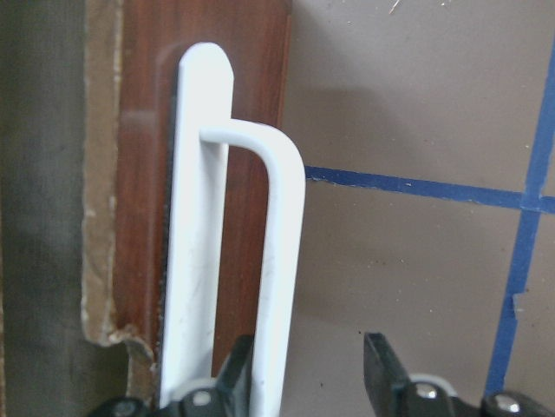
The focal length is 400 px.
the spot at pixel 357,319 camera distance (inches)	10.7
closer to viewer the spot at pixel 519,135 vs the spot at pixel 170,131	spot at pixel 170,131
the spot at pixel 166,265 distance from lens (inches)	5.1
